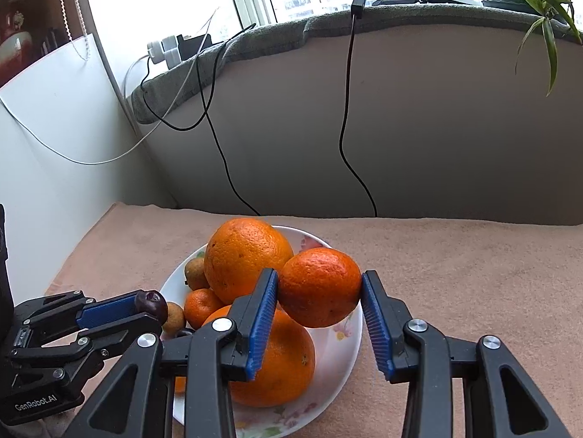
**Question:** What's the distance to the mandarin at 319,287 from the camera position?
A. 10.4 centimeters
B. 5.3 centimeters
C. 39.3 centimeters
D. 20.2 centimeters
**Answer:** A

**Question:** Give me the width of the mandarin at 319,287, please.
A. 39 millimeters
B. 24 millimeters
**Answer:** A

